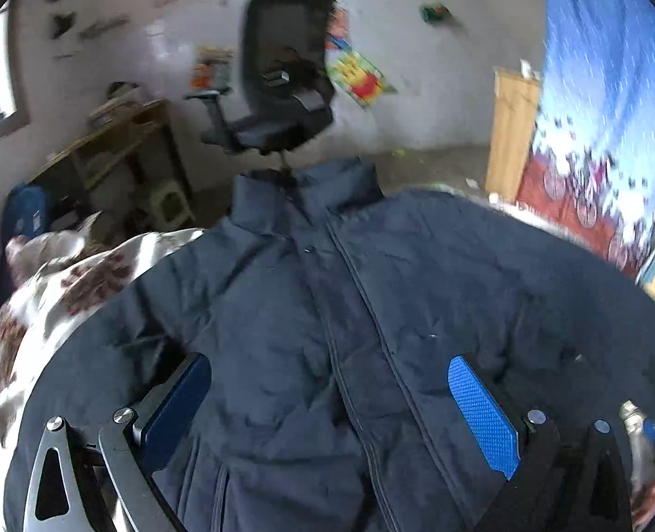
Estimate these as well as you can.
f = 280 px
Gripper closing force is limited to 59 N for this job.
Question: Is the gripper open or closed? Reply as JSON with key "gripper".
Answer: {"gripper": "open"}

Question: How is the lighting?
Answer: Dim indoor light, window at left

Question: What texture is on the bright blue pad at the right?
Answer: The bright blue pad has a fine grid of small raised bumps.

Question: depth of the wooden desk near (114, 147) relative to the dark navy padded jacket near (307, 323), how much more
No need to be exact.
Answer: approx. 480 millimetres

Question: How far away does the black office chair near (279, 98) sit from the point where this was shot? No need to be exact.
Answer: approx. 764 millimetres

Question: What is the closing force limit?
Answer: The closing force limit is 59 N.

